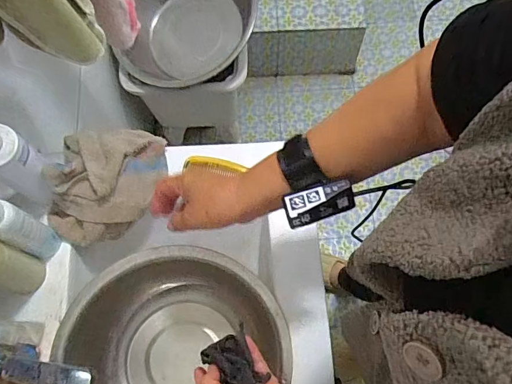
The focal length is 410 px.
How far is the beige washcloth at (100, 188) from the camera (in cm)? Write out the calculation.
Endpoints: (48, 175), (167, 174)
Real span ≈ 16.9 cm
Span in the image = √((167 - 48)² + (175 - 174)²) = 119 px
Depth = focal length · real span / span in the image = 410 · 16.9 / 119 = 58.2 cm
